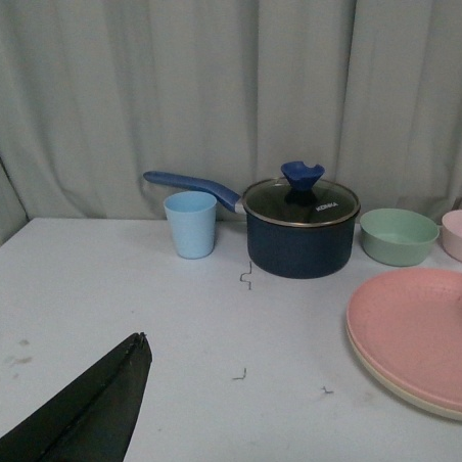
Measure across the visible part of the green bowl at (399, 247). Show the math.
True size ≈ 10.9 cm
Opposite edges: (362, 237), (436, 237)
Size in pixels = 436 - 362 = 74 px
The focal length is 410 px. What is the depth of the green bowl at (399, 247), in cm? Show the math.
Distance from the camera = focal length × true size / size in pixels = 410 × 10.9 / 74 = 60.4 cm
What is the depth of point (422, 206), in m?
0.706
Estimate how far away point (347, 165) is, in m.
0.642
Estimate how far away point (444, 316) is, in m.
0.495
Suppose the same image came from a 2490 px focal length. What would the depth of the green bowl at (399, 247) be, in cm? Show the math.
Distance from the camera = focal length × true size / size in pixels = 2490 × 10.9 / 74 = 366.8 cm
